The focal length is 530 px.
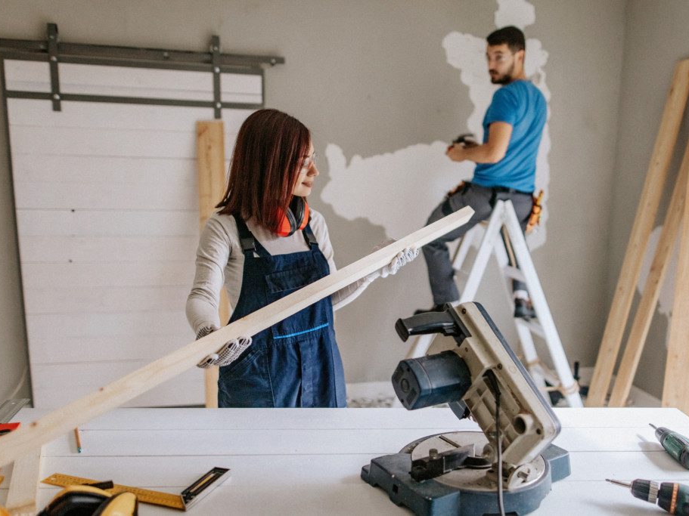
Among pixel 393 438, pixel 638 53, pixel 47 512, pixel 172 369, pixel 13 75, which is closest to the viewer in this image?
pixel 47 512

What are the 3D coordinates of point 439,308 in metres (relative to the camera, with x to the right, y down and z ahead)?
(0.19, 0.10, 1.07)

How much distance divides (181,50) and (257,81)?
0.38 metres

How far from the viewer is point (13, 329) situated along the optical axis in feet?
8.54

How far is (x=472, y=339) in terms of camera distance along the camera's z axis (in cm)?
97

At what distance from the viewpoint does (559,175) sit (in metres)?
3.01

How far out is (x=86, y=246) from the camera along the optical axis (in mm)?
2591

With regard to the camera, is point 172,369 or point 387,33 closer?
point 172,369

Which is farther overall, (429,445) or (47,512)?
(429,445)

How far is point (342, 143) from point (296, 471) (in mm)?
1970

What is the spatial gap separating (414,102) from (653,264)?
4.76ft

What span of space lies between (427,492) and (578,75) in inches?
107

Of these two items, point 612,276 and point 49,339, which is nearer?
point 49,339

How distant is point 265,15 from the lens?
257cm

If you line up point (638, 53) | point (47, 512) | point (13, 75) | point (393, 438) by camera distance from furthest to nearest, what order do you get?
point (638, 53) → point (13, 75) → point (393, 438) → point (47, 512)

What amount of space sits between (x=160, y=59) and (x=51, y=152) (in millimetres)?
684

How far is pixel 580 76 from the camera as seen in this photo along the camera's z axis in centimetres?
293

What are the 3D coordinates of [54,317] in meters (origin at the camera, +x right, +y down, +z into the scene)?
(-1.44, 0.30, 2.60)

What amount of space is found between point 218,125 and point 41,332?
4.44 feet

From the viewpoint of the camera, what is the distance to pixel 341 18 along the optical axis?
8.68ft

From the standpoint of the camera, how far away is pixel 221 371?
1.54 m

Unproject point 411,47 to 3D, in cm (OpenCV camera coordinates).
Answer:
(35, -110, 274)

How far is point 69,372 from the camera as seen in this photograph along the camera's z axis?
8.73 feet
